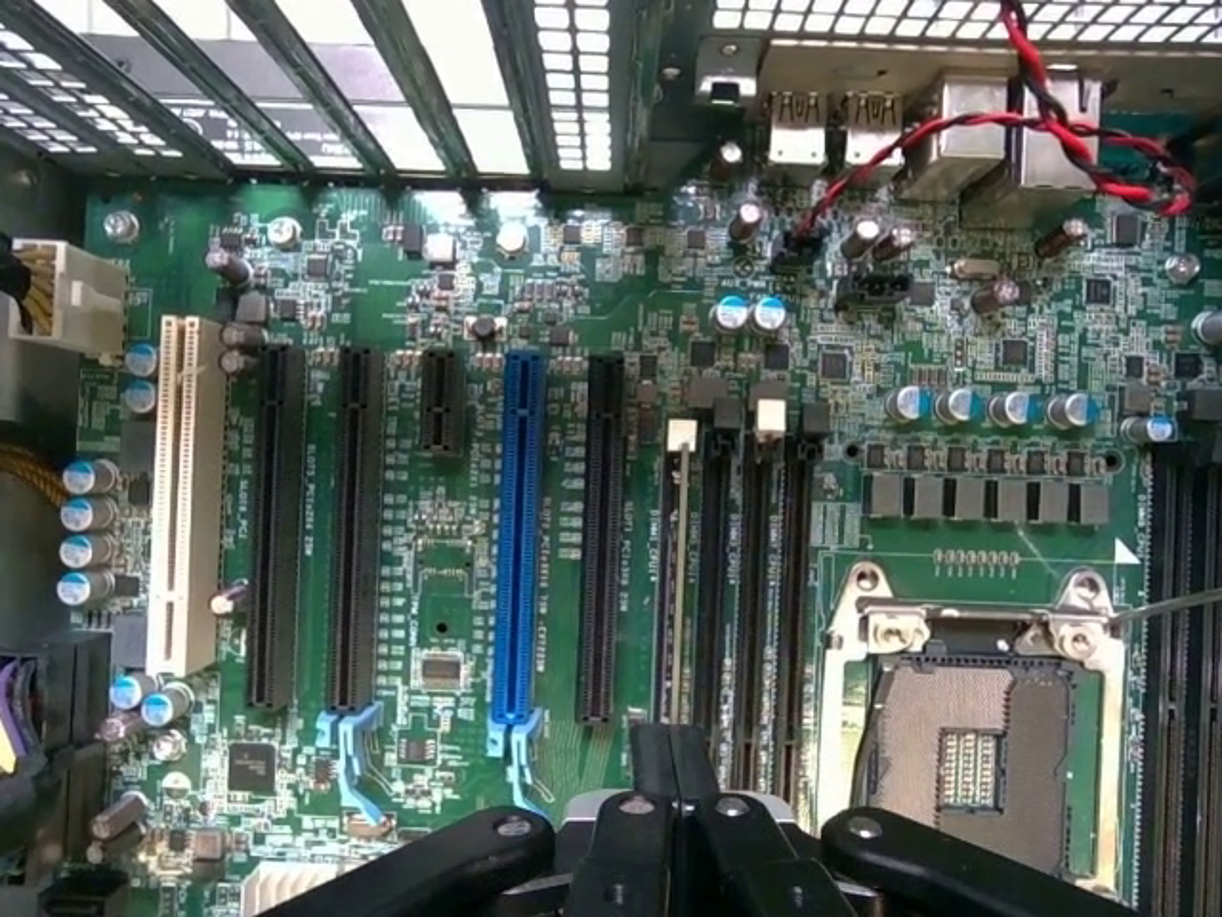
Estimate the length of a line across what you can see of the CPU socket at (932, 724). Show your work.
Actual size ≈ 7.8 cm
Edge pixels: (816, 721), (1121, 730)
Size in pixels = √((1121 − 816)² + (730 − 721)²) = 305 px
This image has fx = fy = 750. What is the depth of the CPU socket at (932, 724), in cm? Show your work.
Depth = focal length × actual size ÷ size in pixels = 750 × 7.8 ÷ 305 = 19.2 cm
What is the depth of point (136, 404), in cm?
18.4
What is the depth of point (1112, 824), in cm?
18.9
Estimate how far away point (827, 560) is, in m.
0.191
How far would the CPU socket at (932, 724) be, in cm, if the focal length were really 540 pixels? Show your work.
Depth = focal length × actual size ÷ size in pixels = 540 × 7.8 ÷ 305 = 13.8 cm
